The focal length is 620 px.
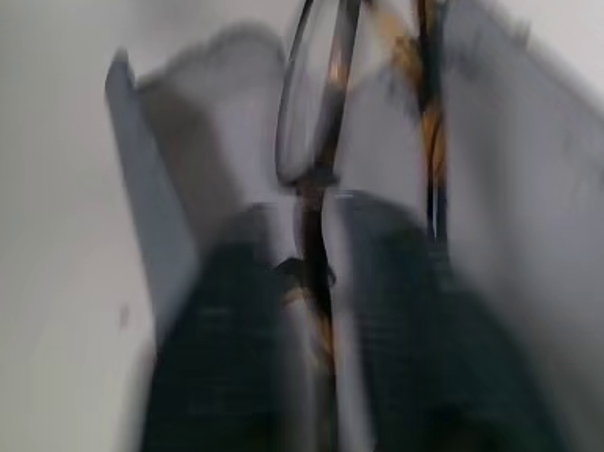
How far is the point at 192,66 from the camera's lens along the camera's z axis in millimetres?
210

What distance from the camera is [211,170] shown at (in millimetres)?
181

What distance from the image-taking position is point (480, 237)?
15.7 centimetres

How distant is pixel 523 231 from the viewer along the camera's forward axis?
156 millimetres

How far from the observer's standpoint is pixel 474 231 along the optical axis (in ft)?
0.517

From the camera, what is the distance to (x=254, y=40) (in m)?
0.215

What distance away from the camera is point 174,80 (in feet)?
0.679

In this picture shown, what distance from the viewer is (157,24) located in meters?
0.231

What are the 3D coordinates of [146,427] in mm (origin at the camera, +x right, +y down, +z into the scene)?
(-15, 20, 62)

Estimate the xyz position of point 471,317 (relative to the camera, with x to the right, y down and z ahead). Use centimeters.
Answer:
(1.8, 1.0, 6.8)

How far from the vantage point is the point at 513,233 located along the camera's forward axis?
0.512 ft
